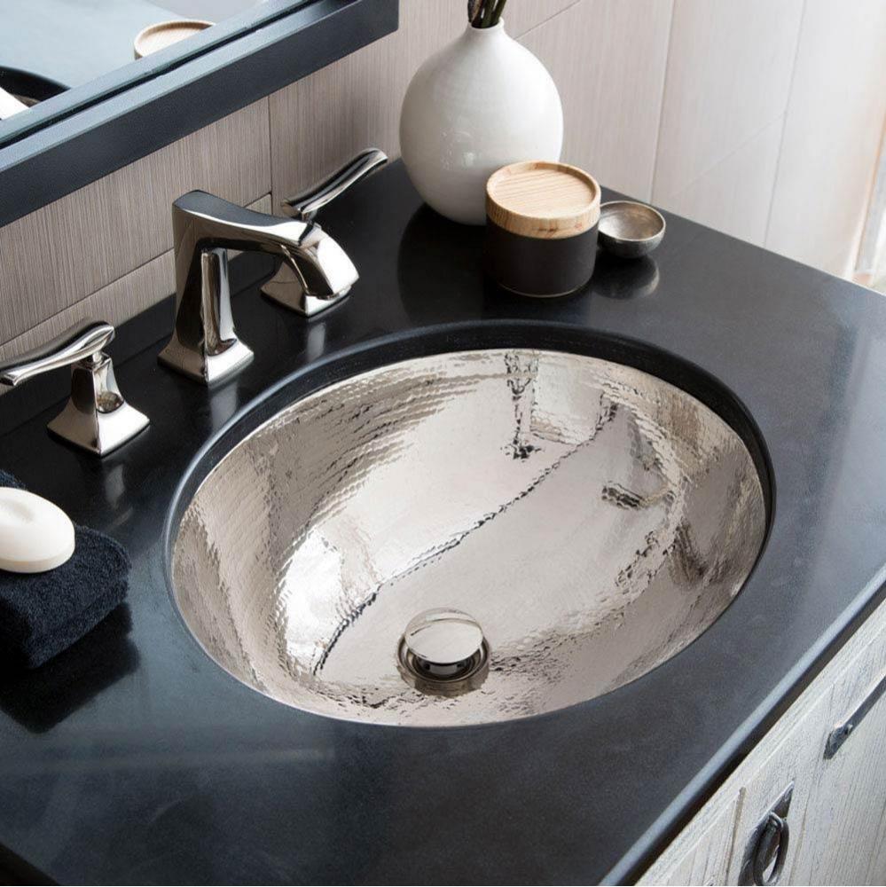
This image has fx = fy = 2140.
Operator: How long is the undermount sink at 466,535 in actual size?
Robot: About 0.46 meters
Operator: I'd like to know the width of the small silver bowl at 630,229.
Robot: About 0.05 meters
Operator: open gripper how much for the drain stopper at 443,652?
Robot: About 0.07 meters
Operator: Verify: width of the black ceramic jar at 541,228 > 0.2 meters?
Robot: No
Operator: Do you know how wide the white ceramic vase at 476,119 is?
Robot: About 0.15 meters
Operator: wondering how long the wooden lid on jar at 543,200 is
Robot: About 0.09 meters
Operator: How far back from the lens is the drain stopper at 443,652?
Robot: About 1.57 meters
